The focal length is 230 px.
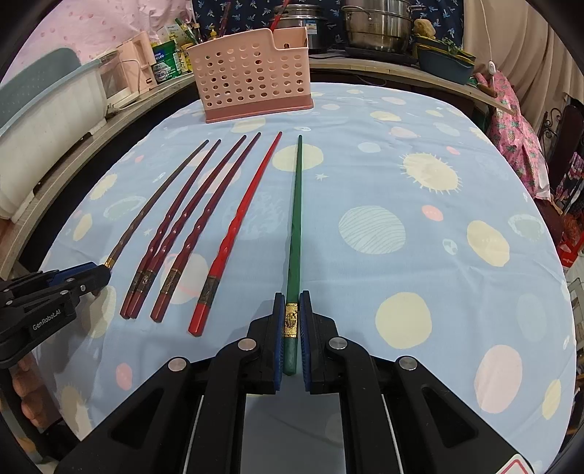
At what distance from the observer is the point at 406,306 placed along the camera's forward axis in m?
0.118

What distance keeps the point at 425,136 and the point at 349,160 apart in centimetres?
13.4

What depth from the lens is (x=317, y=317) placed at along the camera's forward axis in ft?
0.303

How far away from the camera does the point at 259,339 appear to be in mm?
78

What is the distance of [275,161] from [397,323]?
183 millimetres

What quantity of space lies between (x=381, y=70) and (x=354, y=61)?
0.126m

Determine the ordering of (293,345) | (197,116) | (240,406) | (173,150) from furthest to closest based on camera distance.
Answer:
(197,116)
(173,150)
(293,345)
(240,406)

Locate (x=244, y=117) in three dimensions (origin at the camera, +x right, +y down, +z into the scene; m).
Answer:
(-0.080, -0.207, 0.321)

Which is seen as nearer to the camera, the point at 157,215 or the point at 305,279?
the point at 305,279

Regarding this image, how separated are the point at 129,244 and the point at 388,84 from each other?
81.1 cm

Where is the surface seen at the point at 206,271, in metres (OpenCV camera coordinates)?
(-0.060, 0.018, 0.148)

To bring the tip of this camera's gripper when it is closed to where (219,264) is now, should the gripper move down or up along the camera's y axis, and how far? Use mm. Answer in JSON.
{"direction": "up", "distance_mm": 23}

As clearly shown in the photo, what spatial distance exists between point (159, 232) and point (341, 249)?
152 mm

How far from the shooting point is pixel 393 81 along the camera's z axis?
0.541 meters

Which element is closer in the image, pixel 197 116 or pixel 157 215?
pixel 157 215

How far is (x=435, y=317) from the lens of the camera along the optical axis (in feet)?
0.361

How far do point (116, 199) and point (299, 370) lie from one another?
293mm

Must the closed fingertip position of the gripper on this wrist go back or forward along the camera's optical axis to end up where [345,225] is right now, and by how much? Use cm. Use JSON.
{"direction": "forward", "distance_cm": 3.0}

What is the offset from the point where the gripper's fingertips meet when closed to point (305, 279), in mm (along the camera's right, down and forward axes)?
(6, -15, 8)

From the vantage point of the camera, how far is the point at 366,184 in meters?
0.184

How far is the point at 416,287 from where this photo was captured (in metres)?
0.123

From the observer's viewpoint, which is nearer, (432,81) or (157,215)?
(157,215)

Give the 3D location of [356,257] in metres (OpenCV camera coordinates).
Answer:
(0.040, 0.008, 0.143)

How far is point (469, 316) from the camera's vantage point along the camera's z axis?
105 mm

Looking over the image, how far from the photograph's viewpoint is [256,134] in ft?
0.841

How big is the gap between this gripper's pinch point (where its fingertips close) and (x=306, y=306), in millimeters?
30

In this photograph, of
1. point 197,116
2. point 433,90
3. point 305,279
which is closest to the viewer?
point 305,279
